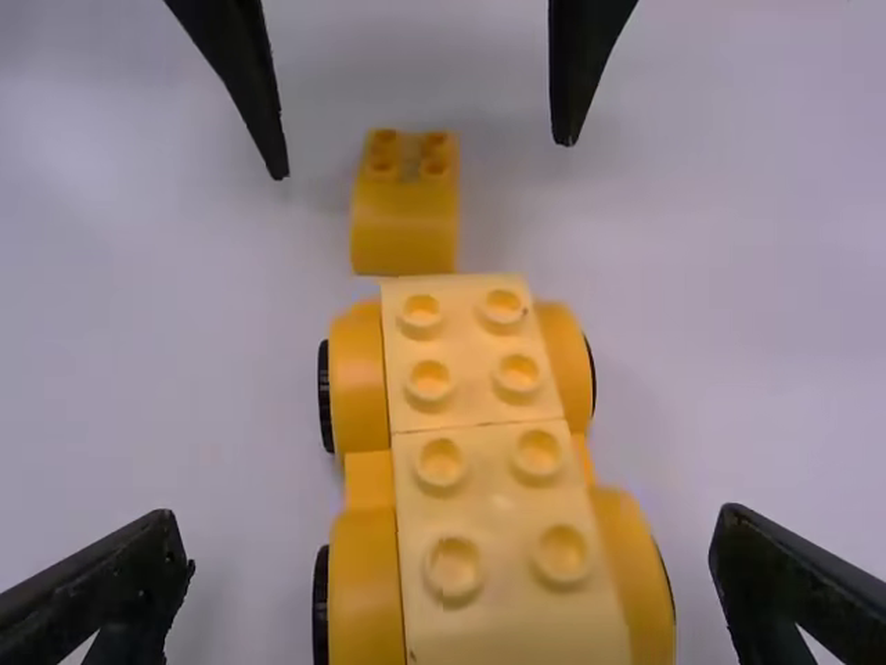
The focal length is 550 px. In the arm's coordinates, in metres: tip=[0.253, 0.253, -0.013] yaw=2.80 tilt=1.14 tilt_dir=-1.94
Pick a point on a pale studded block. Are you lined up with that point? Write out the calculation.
Pale studded block: pixel (465, 356)
Where the gripper would land if it went straight down: (448, 538)
Offset right in the picture ≈ 0.003 m
Offset up in the picture ≈ 0.031 m
Picture right, in the arm's axes = (cos(yaw), sin(yaw)) = (cos(2.80), sin(2.80)) = (-0.942, 0.335)
Picture up, in the arm's axes = (-sin(yaw), cos(yaw)) = (-0.335, -0.942)
Move = offset right * picture right + offset up * picture up = 0.003 * (-0.942, 0.335) + 0.031 * (-0.335, -0.942) = (-0.013, -0.028) m
Target = tip + move = (0.253, 0.253) + (-0.013, -0.028) = (0.240, 0.225) m
Distance to move = sqrt((-0.013)^2 + (-0.028)^2) = 0.031 m
Lined up (within 0.02 m)? 0.031 >= 0.02, so no
